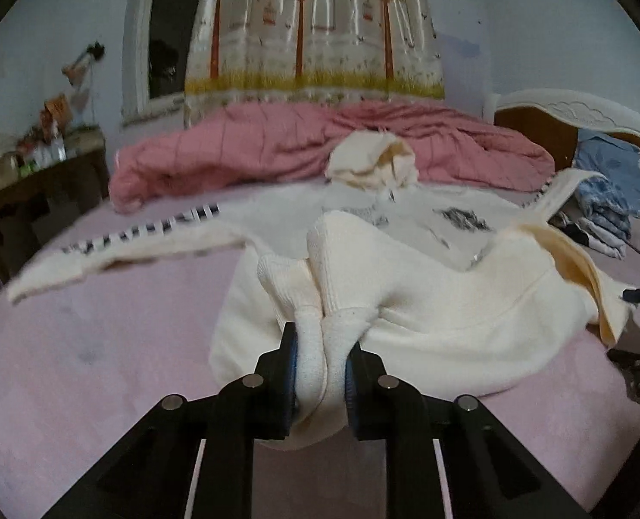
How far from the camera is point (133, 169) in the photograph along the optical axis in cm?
51.4

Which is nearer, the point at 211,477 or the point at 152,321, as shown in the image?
the point at 211,477

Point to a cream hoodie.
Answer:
(425, 315)

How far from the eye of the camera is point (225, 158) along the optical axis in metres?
0.579

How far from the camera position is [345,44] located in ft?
3.107

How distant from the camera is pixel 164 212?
0.516 meters

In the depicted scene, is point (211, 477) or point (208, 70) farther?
point (208, 70)

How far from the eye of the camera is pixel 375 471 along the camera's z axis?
4.40 inches

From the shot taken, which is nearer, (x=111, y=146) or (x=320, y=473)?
(x=320, y=473)

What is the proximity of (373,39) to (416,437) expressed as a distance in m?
1.465

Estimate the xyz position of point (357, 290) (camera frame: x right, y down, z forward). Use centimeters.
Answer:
(1.9, 1.6, 13.2)

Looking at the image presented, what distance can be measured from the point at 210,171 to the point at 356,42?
0.984m

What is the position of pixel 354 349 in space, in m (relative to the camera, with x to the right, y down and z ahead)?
(0.014, 0.036, 0.100)

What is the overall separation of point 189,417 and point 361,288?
0.327 ft

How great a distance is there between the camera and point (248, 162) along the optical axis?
2.026 feet

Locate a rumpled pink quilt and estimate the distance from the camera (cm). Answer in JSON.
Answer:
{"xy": [274, 147], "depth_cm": 65.7}

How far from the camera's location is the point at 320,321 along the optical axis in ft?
0.393

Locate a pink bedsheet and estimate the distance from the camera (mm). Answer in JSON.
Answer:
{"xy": [102, 341], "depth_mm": 182}

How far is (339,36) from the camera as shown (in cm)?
92.7

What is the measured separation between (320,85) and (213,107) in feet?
1.690
